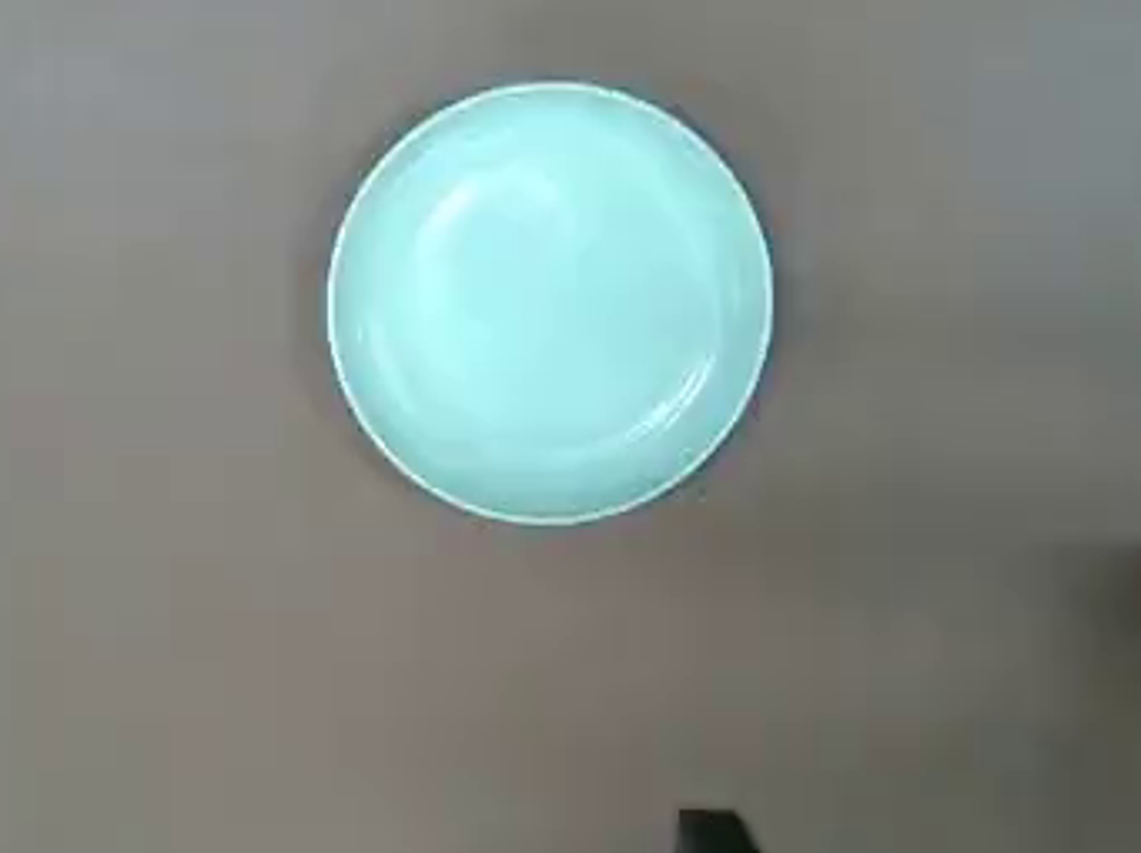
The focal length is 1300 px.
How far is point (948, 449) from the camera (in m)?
0.61
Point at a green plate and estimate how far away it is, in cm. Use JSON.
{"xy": [553, 262], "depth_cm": 60.1}
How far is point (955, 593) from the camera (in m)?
0.62
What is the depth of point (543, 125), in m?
0.59
